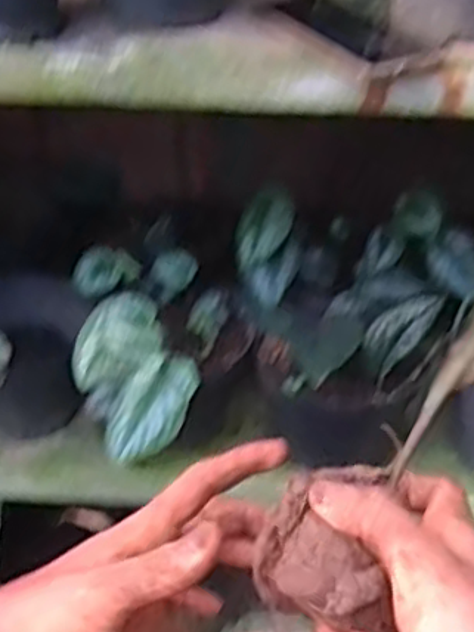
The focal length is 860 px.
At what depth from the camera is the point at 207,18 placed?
0.723m

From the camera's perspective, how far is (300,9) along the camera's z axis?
75.4 centimetres

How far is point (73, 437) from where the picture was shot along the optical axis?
37.09 inches

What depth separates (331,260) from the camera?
100.1 cm

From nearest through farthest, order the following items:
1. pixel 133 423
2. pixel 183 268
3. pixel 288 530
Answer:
pixel 288 530
pixel 133 423
pixel 183 268

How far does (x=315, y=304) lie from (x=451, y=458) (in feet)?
0.746

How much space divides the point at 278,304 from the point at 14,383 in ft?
0.988

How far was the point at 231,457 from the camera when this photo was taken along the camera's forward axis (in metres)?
0.442

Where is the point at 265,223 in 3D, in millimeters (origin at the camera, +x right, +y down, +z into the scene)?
(29, -99, 923)

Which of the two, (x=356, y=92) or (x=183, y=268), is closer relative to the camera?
(x=356, y=92)

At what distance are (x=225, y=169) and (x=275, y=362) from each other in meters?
0.392

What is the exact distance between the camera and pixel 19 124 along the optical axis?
4.108 feet

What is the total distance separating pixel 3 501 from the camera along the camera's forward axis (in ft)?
3.114

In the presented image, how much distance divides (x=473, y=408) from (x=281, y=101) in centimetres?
39.7

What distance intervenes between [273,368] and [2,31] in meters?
0.423

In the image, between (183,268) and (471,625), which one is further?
(183,268)

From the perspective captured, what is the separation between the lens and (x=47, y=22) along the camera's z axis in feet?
2.270

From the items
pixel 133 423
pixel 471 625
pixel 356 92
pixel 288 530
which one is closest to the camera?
pixel 471 625

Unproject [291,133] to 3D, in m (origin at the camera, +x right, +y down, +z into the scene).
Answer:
(0.077, -0.260, 1.231)

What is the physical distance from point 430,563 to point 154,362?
447 millimetres

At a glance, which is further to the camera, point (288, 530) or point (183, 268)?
point (183, 268)

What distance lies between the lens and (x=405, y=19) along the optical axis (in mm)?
679

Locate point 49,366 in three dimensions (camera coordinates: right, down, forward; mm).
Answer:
(-208, 56, 940)
